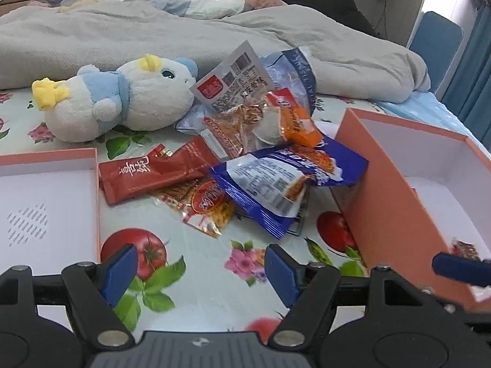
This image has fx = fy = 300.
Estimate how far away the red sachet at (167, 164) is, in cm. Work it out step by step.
Actual size ≈ 14.8 cm
Edges: (101, 185), (211, 151)
Size in the image = √((211 - 101)² + (185 - 151)²) = 115 px
Distance = focal length · actual size / size in the image = 300 · 14.8 / 115 = 38.6 cm
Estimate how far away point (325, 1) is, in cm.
97.3
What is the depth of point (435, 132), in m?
0.403
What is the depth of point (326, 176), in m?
0.326
